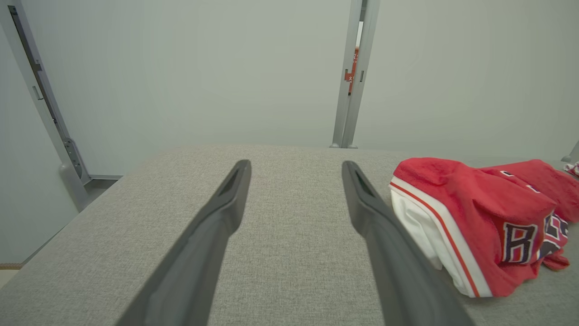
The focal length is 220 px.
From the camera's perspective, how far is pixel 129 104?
2.404 feet

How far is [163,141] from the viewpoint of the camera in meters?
0.796

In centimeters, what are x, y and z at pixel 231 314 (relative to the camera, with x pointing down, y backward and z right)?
(13.9, -19.0, -5.0)

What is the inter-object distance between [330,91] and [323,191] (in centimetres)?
48.4

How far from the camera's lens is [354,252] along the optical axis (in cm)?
24.4

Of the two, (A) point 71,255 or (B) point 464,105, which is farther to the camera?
(B) point 464,105

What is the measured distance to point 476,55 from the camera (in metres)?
0.681

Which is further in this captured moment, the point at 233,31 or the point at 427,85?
the point at 427,85

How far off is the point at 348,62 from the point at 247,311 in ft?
2.286

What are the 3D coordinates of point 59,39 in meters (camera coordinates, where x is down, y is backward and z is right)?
(-0.354, -0.630, -0.698)

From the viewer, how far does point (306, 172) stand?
1.259 feet

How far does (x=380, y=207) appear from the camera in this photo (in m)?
0.078

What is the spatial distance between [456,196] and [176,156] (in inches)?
17.98

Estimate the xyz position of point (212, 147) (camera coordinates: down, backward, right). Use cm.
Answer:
(-1.8, -48.1, -16.6)

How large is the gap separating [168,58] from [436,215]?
77.7 centimetres

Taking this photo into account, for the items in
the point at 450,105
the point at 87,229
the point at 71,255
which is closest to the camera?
the point at 71,255

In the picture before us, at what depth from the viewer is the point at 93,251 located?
23.9cm

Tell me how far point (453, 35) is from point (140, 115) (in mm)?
1041

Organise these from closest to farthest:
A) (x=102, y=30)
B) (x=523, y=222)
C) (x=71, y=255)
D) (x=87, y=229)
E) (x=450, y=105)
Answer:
1. (x=523, y=222)
2. (x=71, y=255)
3. (x=87, y=229)
4. (x=102, y=30)
5. (x=450, y=105)

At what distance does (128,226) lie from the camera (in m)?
0.271

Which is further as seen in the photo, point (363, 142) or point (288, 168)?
point (363, 142)

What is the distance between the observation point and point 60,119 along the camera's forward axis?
29.38 inches

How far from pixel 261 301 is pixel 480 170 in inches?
10.78
